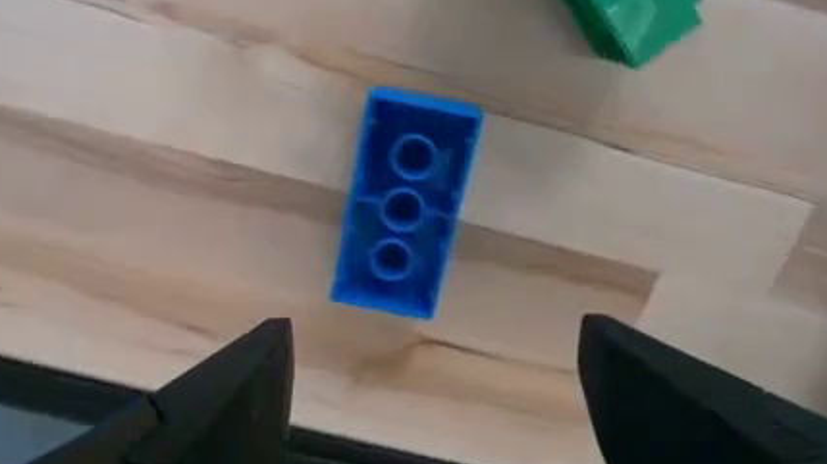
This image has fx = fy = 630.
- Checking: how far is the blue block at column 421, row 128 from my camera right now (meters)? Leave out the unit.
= 0.176
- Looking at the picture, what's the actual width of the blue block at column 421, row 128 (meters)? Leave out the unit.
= 0.031
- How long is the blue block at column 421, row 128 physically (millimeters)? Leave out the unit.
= 64
